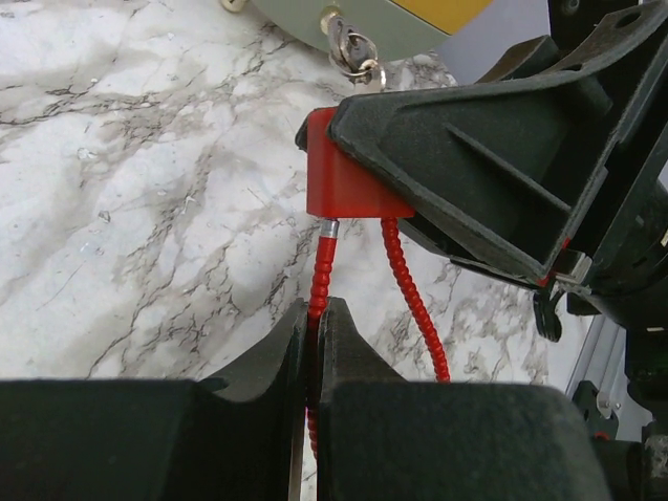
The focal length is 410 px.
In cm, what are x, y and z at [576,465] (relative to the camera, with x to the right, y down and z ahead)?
(1.8, 1.6, 3.0)

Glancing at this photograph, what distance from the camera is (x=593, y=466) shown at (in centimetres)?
3.2

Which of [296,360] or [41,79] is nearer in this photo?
[296,360]

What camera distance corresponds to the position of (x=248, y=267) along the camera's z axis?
1.018ft

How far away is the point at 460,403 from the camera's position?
33mm

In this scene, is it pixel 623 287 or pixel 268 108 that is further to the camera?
pixel 268 108

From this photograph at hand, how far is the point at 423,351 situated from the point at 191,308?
0.207 metres

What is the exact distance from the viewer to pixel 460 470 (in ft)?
0.097

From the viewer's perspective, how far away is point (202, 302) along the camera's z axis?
28.5 centimetres

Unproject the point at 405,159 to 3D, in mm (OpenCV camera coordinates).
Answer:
(20, -25, 116)

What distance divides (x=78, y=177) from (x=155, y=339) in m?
0.117

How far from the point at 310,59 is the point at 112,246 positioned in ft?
0.881

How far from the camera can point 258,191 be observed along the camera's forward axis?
1.099 feet

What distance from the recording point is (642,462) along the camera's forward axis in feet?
1.192

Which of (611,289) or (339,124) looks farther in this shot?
(611,289)

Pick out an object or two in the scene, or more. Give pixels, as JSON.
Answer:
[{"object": "cable", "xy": [325, 266]}]

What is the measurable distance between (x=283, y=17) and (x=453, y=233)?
12.61 inches

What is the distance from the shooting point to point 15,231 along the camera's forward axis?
24.1cm
